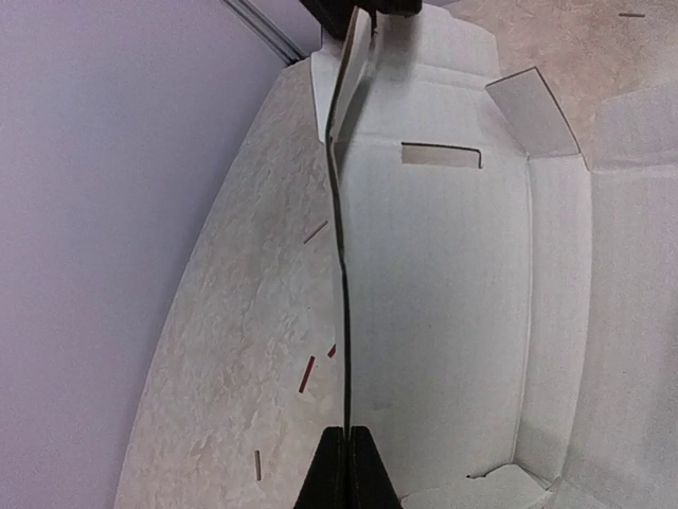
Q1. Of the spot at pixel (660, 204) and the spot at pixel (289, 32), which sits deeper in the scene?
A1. The spot at pixel (289, 32).

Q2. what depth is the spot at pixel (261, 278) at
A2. 43.2 cm.

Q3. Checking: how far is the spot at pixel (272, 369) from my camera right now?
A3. 35.8 cm.

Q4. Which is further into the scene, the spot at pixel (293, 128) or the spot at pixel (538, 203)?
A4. The spot at pixel (293, 128).

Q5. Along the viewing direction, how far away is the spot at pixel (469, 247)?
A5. 11.4 cm.

